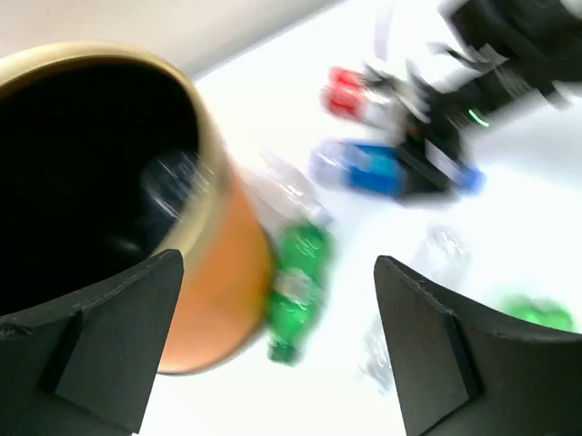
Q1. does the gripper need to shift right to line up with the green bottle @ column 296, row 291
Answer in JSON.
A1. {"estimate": true}

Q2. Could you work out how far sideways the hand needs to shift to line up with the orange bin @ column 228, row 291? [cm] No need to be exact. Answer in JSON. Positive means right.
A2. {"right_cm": -5}

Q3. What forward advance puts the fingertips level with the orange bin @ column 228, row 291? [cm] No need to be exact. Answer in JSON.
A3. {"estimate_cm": 6}

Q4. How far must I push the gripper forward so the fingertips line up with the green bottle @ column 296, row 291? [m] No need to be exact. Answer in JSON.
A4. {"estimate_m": 0.10}

